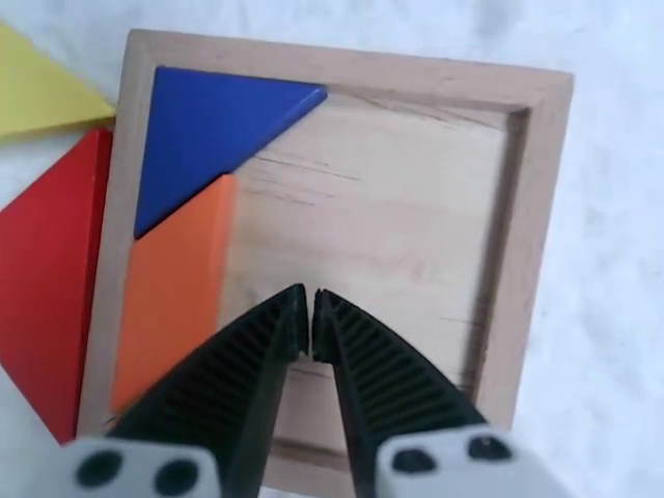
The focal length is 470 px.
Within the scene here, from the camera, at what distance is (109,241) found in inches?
5.46

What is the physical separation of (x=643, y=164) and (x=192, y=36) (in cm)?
13.3

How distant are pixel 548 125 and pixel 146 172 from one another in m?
0.115

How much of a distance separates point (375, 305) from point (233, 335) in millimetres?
44

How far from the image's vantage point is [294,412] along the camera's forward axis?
0.137 meters

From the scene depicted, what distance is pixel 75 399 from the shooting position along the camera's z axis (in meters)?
0.142

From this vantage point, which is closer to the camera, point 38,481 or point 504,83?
point 38,481

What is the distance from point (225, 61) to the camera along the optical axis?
13.7cm

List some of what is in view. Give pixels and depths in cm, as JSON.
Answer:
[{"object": "wooden tray", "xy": [538, 229], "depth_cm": 12.9}]

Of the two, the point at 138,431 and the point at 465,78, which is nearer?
the point at 138,431

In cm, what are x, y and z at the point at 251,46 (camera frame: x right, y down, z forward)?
(-2.6, -5.9, 13.7)

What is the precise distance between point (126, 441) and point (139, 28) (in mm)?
117

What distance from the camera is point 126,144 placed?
13.9 cm

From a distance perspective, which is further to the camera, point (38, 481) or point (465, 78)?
point (465, 78)

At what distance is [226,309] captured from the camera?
0.463 ft

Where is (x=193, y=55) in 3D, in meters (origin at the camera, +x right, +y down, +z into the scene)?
(-0.043, -0.057, 0.138)

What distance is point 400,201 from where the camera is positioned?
0.135 metres

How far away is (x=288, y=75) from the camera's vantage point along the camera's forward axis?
13.5 centimetres
